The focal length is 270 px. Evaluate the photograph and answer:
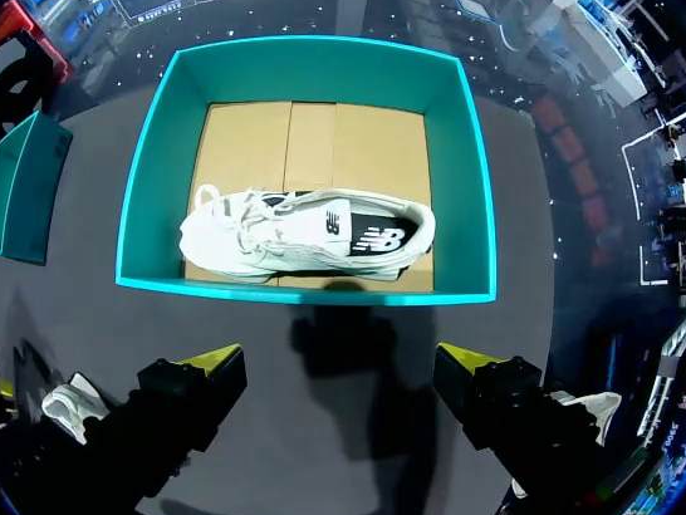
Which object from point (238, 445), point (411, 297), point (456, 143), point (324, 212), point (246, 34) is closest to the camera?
point (411, 297)

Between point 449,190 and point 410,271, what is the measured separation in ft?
0.400

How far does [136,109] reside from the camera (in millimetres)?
343

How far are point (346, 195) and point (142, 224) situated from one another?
223 millimetres

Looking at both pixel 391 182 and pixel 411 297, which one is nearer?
pixel 411 297

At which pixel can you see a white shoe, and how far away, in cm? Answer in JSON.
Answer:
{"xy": [310, 234], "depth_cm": 24.5}

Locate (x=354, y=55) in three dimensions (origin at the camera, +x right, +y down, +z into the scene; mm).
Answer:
(16, -251, 263)

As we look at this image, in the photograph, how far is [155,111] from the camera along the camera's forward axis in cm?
21.2

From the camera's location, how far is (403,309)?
1.162 ft

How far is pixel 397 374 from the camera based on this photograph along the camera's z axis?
0.344 meters

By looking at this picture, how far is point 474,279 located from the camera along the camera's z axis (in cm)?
25.5

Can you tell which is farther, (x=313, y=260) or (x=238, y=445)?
(x=238, y=445)

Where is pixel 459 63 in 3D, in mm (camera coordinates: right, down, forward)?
(149, -247, 249)

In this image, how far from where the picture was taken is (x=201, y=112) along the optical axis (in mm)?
331

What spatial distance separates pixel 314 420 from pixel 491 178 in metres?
0.473

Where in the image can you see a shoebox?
[310, 289]

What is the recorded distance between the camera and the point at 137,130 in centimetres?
34.1

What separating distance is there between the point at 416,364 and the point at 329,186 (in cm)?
27.9

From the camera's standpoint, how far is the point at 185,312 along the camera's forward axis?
326mm
